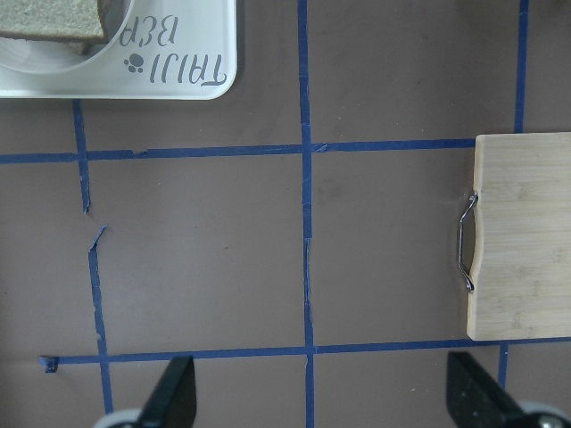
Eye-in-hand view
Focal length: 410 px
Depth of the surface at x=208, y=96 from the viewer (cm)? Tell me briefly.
43.9 cm, roughly.
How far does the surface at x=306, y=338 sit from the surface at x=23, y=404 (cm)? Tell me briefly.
approx 34.9 cm
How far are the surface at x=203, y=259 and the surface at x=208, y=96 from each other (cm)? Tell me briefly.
Looks like 18.0 cm.
